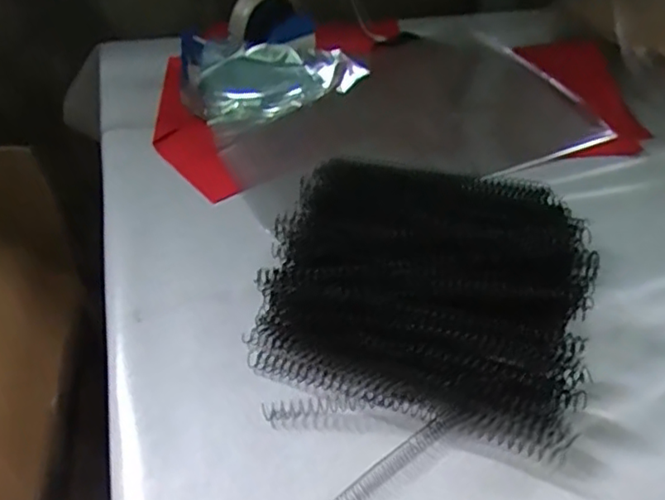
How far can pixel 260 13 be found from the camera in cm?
66.8

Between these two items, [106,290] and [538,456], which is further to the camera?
[106,290]

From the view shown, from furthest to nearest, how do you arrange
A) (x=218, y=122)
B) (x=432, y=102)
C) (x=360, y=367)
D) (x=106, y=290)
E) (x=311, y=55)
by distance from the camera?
(x=432, y=102), (x=311, y=55), (x=218, y=122), (x=106, y=290), (x=360, y=367)

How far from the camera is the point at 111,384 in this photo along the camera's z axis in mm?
430

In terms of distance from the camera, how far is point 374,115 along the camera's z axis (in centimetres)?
72.4

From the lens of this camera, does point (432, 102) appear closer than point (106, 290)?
No

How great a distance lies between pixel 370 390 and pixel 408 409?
1.09 inches

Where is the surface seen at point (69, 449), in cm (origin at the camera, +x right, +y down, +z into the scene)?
(-22.4, 16.9, 53.3)

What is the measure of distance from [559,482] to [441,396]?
0.285 feet

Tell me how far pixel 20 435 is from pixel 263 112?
379 millimetres

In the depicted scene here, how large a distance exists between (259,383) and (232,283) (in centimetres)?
10.1

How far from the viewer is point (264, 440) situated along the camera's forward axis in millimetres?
401

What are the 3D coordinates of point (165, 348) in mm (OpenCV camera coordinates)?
(-120, 71, 452)

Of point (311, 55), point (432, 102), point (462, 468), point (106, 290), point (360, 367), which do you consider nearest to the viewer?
point (462, 468)

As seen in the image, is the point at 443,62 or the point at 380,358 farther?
the point at 443,62

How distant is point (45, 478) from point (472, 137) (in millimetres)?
685

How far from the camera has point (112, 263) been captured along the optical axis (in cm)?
51.6

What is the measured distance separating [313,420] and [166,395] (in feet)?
0.33

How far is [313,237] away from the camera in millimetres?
479

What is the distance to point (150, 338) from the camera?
1.506 ft

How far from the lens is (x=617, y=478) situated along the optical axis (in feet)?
1.28

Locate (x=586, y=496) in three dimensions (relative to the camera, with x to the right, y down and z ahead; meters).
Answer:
(0.155, 0.150, 0.382)

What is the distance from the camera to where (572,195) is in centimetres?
58.5
